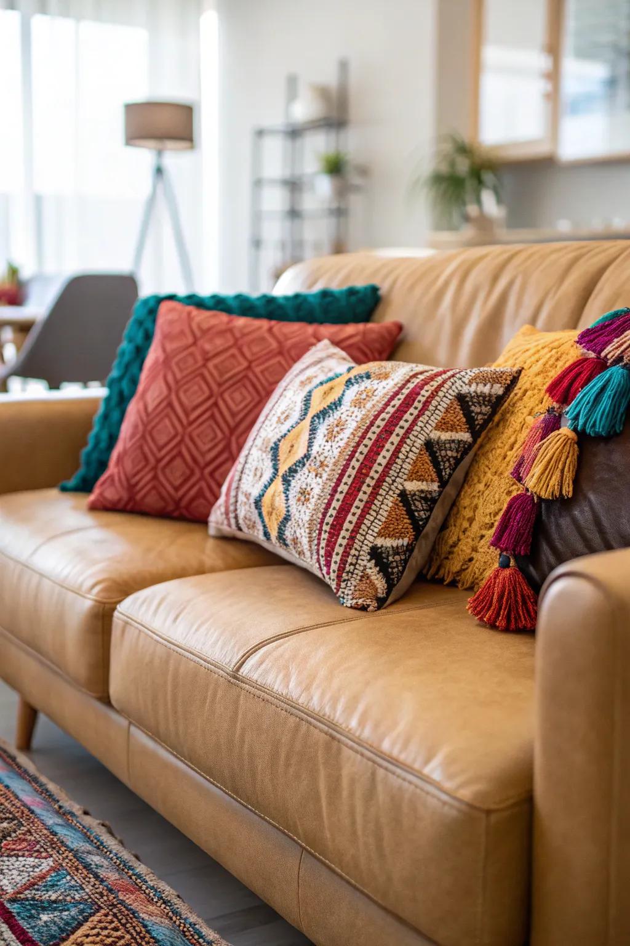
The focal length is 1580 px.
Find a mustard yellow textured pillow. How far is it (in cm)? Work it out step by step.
Pixel: (499, 460)
Endpoints: (450, 581), (548, 333)
Span in pixels = sqrt((548 - 450)^2 + (581 - 333)^2) = 267 px
Actual span ≈ 35.0 cm
Distance from the camera = focal length * actual span / span in pixels = 1580 * 35.0 / 267 = 207.1 cm
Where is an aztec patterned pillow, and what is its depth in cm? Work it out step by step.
Pixel: (357, 467)
Endpoints: (261, 543), (513, 370)
Span in pixels = sqrt((513 - 261)^2 + (543 - 370)^2) = 306 px
Actual span ≈ 39.8 cm
Distance from the camera = focal length * actual span / span in pixels = 1580 * 39.8 / 306 = 205.5 cm
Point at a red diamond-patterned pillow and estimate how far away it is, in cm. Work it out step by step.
Pixel: (210, 403)
Endpoints: (91, 505), (400, 324)
Span in pixels = sqrt((400 - 91)^2 + (505 - 324)^2) = 358 px
Actual span ≈ 56.3 cm
Distance from the camera = focal length * actual span / span in pixels = 1580 * 56.3 / 358 = 248.5 cm
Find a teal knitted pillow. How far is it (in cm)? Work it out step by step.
Pixel: (232, 305)
Endpoints: (59, 487), (377, 286)
Span in pixels = sqrt((377 - 59)^2 + (487 - 286)^2) = 376 px
Actual span ≈ 63.2 cm
Distance from the camera = focal length * actual span / span in pixels = 1580 * 63.2 / 376 = 265.6 cm
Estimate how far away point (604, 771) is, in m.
1.62
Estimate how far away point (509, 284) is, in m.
2.38
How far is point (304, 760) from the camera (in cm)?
180.1
